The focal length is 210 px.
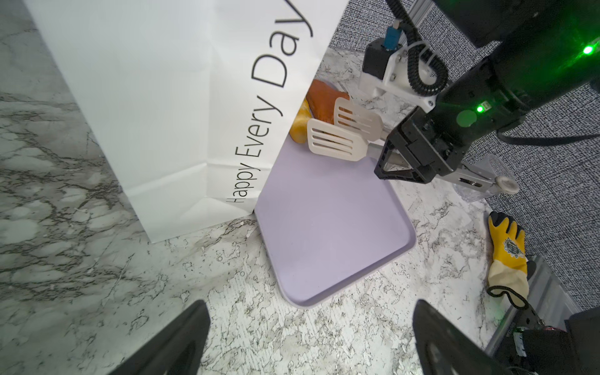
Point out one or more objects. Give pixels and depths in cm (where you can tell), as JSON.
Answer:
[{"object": "lilac tray", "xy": [324, 227], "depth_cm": 31.4}, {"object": "white paper bag", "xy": [162, 97], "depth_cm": 10.1}, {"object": "golden croissant", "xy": [300, 127]}]

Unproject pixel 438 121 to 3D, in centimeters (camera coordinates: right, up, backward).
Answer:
(12.7, 6.6, -20.7)

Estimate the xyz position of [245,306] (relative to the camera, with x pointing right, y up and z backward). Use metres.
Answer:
(-0.071, -0.119, -0.233)

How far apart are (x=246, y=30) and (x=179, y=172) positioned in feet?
0.341

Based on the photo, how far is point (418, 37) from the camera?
7.86 inches

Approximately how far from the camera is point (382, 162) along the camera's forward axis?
0.271 metres

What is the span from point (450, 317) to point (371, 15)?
72.7 cm

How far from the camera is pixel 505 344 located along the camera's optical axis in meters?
0.353

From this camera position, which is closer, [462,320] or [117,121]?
[117,121]

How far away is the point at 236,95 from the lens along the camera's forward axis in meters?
0.121

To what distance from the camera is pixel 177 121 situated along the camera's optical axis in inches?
4.57

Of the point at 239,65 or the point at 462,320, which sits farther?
the point at 462,320

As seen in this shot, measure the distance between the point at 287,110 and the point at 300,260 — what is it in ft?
0.629

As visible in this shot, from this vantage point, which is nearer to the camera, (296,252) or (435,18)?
(296,252)

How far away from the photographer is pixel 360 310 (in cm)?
28.4

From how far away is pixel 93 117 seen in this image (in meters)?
0.091

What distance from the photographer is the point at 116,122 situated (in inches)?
3.83

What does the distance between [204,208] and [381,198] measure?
300 mm
